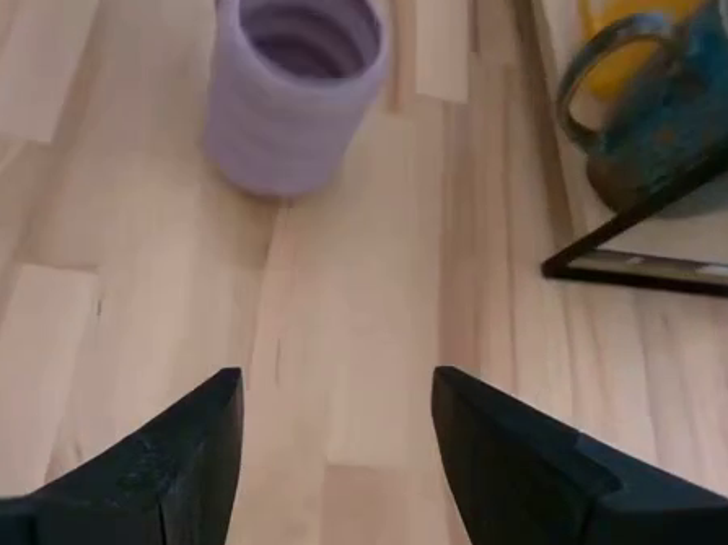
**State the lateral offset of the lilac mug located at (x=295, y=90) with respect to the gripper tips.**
left by 0.011 m

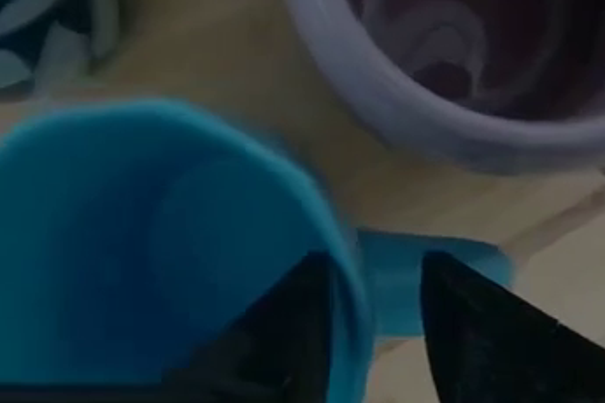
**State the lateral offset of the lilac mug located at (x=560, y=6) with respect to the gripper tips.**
right by 0.063 m

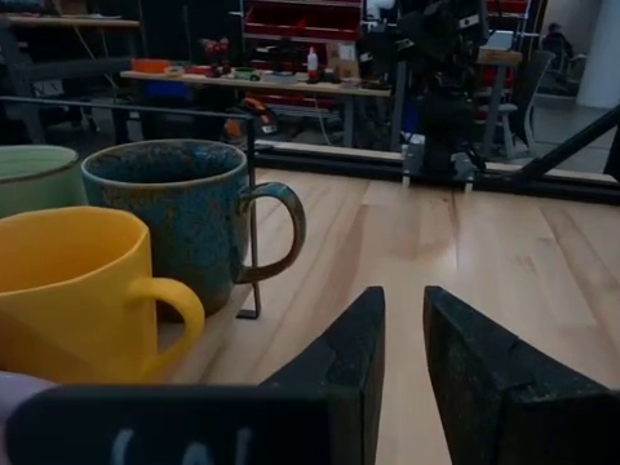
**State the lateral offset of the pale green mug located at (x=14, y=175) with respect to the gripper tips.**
left by 0.255 m

